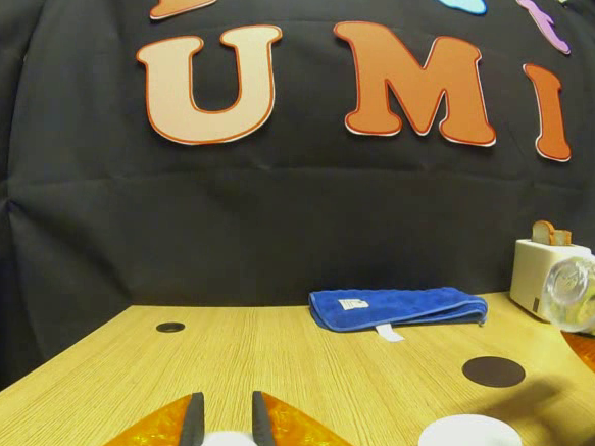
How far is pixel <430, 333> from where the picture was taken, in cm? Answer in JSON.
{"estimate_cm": 55.0}
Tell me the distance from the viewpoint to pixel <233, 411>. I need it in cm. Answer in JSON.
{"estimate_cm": 30.2}
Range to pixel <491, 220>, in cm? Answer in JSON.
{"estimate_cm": 70.5}
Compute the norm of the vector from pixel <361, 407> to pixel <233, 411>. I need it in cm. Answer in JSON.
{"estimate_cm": 15.1}
